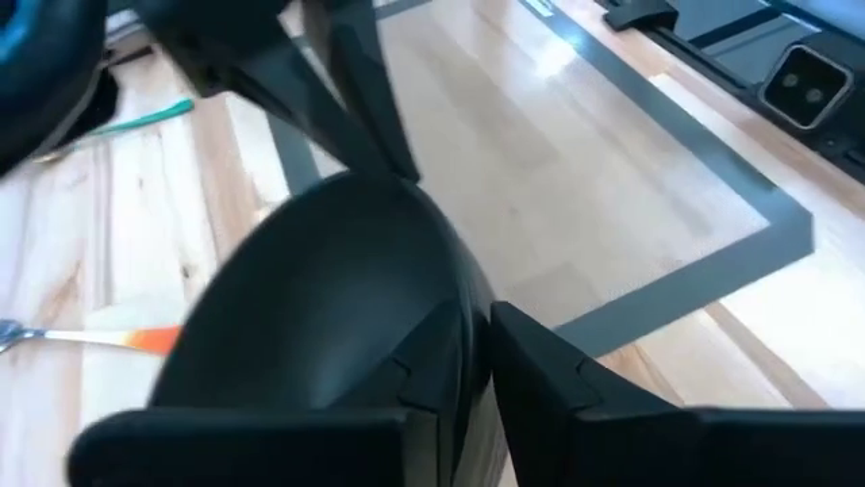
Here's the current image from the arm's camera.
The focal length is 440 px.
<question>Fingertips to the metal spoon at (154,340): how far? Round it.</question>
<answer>Approximately 0.27m.</answer>
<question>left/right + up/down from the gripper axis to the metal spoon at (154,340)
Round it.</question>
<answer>Left by 0.20m, then down by 0.10m.</answer>
